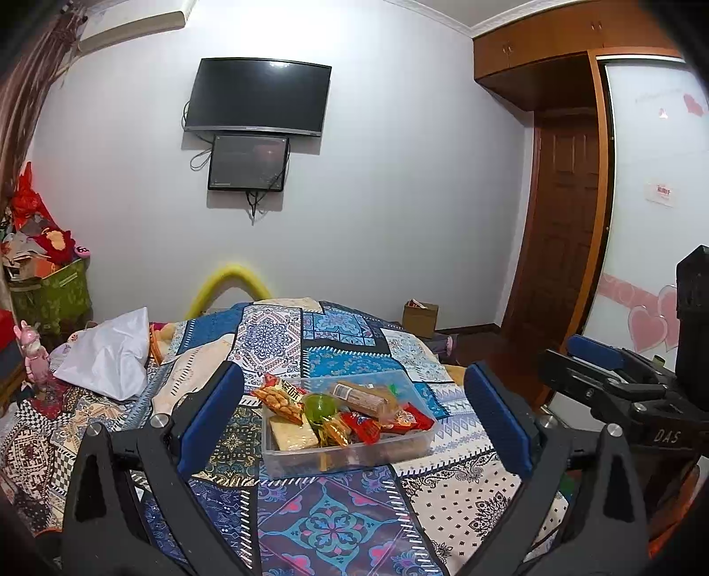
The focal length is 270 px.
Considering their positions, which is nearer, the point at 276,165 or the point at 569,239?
the point at 276,165

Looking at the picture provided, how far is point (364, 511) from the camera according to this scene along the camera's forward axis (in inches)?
10.41

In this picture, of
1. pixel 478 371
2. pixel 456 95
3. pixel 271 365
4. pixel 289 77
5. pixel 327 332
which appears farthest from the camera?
pixel 456 95

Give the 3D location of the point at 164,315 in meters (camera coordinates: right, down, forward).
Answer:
(-1.128, 0.173, 1.321)

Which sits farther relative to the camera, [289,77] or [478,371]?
[289,77]

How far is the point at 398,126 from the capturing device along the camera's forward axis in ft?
4.692

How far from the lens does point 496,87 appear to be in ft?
4.781

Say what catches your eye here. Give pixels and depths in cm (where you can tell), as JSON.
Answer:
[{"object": "white pillow", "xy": [111, 355]}, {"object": "pale wafer block", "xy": [294, 433], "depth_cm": 33.7}, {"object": "cardboard box", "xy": [420, 318], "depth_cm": 154.2}, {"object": "green jelly cup", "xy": [320, 406], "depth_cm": 37.4}, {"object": "orange peanut packet", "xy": [280, 398], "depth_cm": 36.0}, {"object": "clear plastic container", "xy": [348, 451]}]

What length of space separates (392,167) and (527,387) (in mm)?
1710

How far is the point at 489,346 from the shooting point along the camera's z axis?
80.34 inches

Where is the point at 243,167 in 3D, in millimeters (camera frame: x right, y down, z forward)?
(-551, -589, 1178)

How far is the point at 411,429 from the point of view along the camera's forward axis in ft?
1.120

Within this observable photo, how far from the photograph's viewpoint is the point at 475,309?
212.7 centimetres

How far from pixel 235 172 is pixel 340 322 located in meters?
0.960

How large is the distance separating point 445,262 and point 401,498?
5.690 ft

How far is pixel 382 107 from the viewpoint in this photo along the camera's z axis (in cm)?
136.1

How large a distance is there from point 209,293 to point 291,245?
0.540 meters

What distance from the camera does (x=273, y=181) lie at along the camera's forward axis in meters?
1.255
